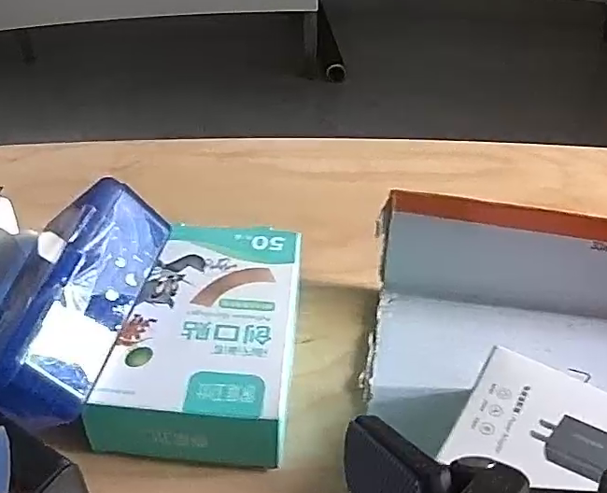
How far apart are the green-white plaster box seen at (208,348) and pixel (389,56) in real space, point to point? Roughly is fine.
123 cm.

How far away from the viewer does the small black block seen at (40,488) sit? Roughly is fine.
18 cm.

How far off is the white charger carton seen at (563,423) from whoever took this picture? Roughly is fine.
21 cm.

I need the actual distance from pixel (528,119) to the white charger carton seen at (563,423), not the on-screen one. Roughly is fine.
108 cm.

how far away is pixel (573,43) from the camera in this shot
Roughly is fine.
146 cm.

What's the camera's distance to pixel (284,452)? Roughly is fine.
23 cm.

